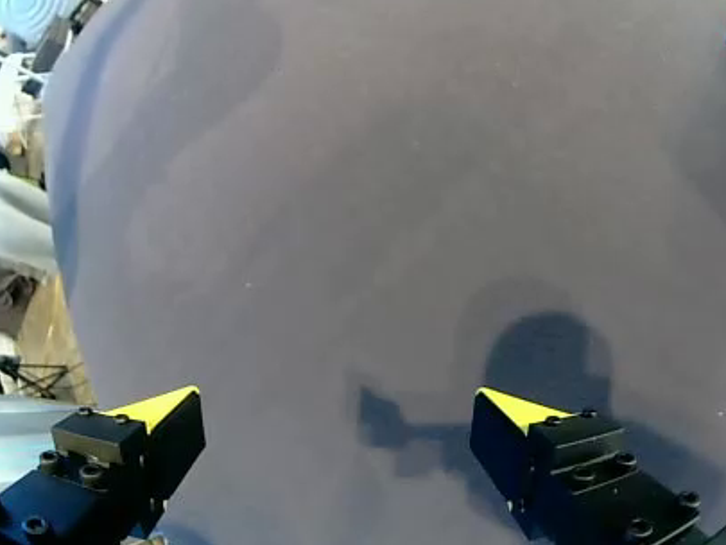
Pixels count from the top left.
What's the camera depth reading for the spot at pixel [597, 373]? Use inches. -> Estimated at 6.7 inches.
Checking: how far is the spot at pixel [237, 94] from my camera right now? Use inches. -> 11.5 inches.
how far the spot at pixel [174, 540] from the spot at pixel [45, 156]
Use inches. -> About 25.4 inches apart.
